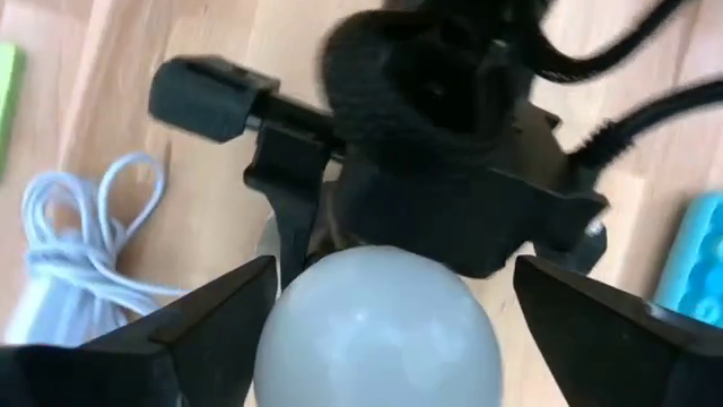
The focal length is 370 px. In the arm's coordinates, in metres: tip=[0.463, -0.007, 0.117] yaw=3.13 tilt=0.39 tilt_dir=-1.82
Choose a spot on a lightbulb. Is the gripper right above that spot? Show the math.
Lightbulb: pixel (379, 332)
Where the gripper would land: (399, 268)
Error right in the image ≈ -0.011 m
Error up in the image ≈ -0.007 m
Image right, in the arm's axes = (cos(yaw), sin(yaw)) = (cos(3.13), sin(3.13)) = (-1.000, 0.012)
Image up, in the arm's axes = (-sin(yaw), cos(yaw)) = (-0.012, -1.000)
Move = error right × image right + error up × image up = -0.011 × (-1.000, 0.012) + (-0.007) × (-0.012, -1.000) = (0.011, 0.007) m
Goal = tip + move = (0.463, -0.007) + (0.011, 0.007) = (0.474, 0.000) m
Length of the move = √(0.011² + 0.007²) = 0.013 m
Lined up (within 0.02 m)? 0.013 < 0.02, so yes
